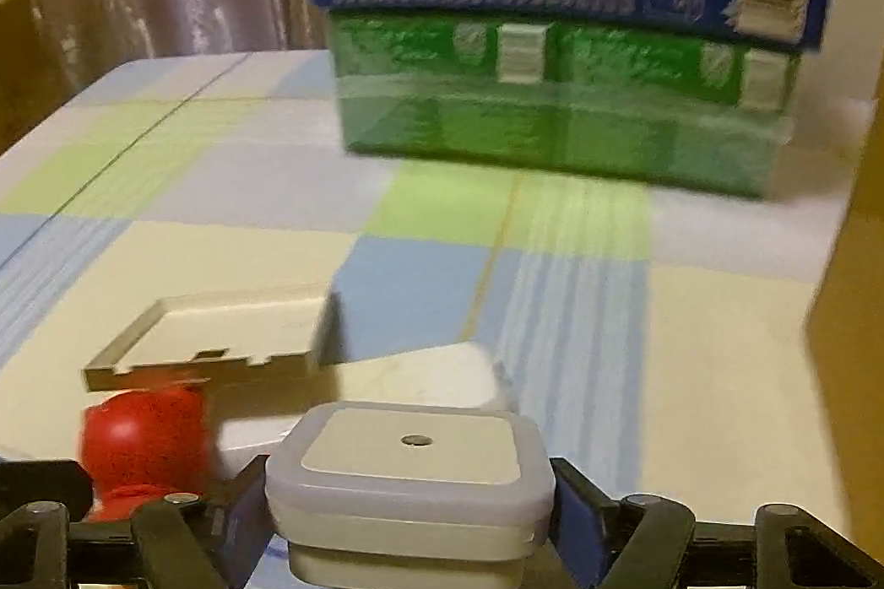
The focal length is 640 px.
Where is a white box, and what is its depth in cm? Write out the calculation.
Position in the image: (409, 508)
Edges: (267, 498), (552, 503)
Size in the image = sqrt((552 - 267)**2 + (503 - 498)**2) = 285 px
Physical size ~ 5.2 cm
Depth = focal length * physical size / size in the image = 640 * 5.2 / 285 = 11.7 cm
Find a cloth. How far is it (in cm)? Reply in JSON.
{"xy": [245, 208], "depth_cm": 35.1}
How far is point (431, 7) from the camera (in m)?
0.308
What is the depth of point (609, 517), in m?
0.094
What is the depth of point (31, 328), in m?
0.289
